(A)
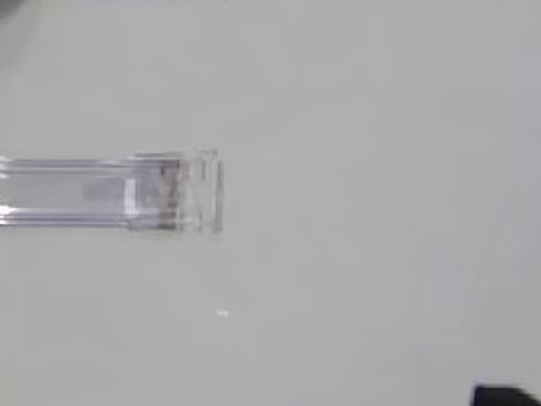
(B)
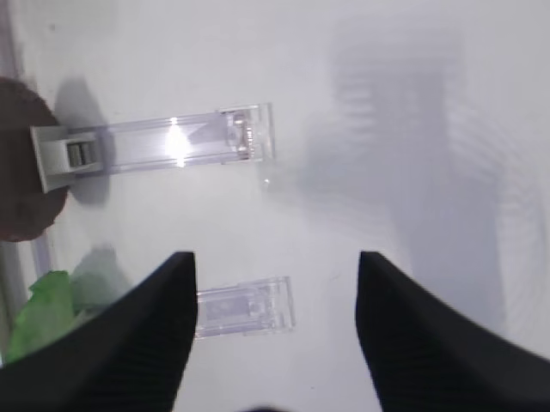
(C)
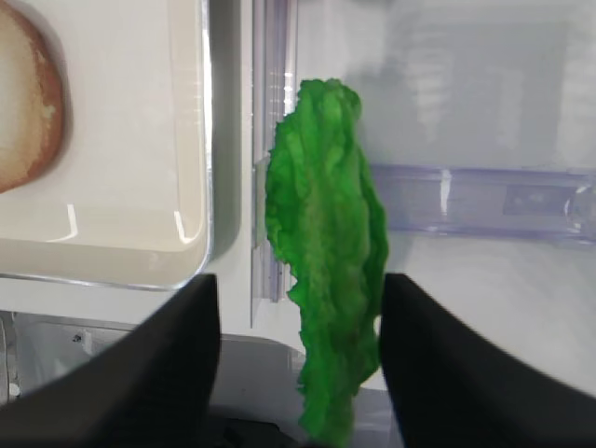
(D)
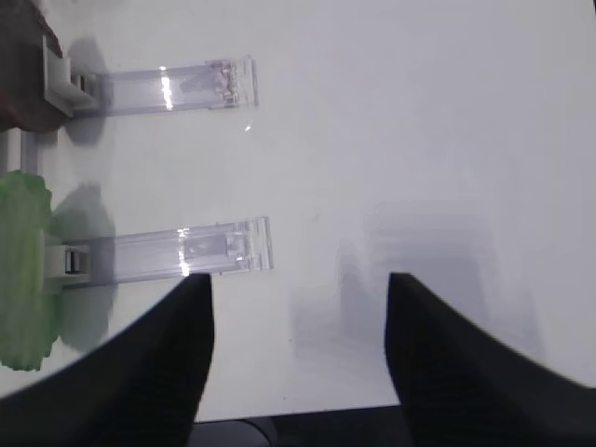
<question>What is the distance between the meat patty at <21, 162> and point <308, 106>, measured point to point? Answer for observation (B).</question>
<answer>About 174 mm</answer>
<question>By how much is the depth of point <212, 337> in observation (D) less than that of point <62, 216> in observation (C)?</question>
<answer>128 mm</answer>
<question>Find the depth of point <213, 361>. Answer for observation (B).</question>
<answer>About 316 mm</answer>
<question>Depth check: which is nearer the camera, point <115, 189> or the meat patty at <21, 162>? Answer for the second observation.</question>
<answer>The meat patty at <21, 162></answer>
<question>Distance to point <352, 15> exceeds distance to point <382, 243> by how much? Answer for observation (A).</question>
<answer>About 86 mm</answer>
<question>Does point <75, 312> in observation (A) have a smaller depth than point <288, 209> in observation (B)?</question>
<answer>No</answer>
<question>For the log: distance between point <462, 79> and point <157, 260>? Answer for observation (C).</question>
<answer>About 175 mm</answer>
